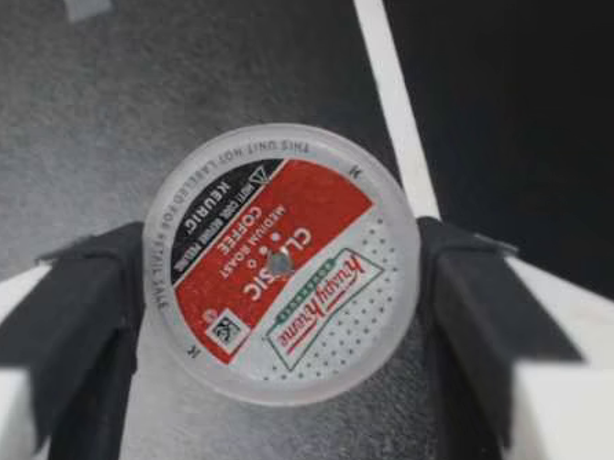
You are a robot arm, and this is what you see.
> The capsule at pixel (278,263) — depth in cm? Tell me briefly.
In camera coordinates, the capsule at pixel (278,263) has a depth of 11.7 centimeters.
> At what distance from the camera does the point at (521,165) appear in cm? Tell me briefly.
The camera is separated from the point at (521,165) by 28.2 centimeters.
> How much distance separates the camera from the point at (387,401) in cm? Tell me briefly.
The point at (387,401) sits 27.3 centimeters from the camera.
